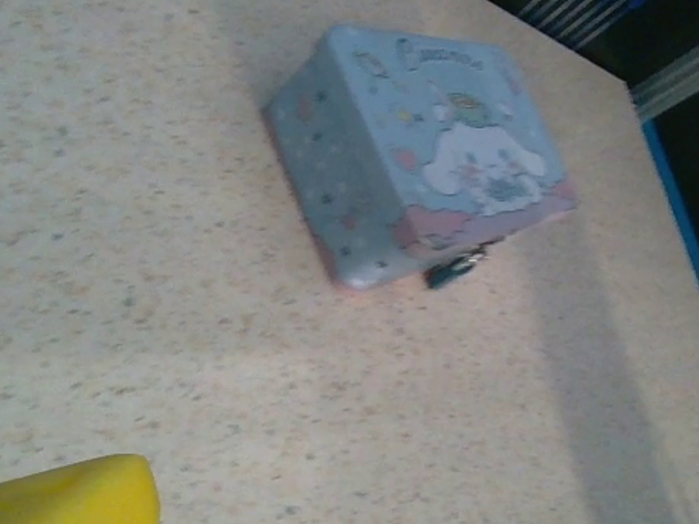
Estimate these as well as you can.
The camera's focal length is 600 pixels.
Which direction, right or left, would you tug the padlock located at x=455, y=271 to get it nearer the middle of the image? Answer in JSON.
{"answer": "left"}

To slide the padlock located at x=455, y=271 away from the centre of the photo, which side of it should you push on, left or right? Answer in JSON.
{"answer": "left"}

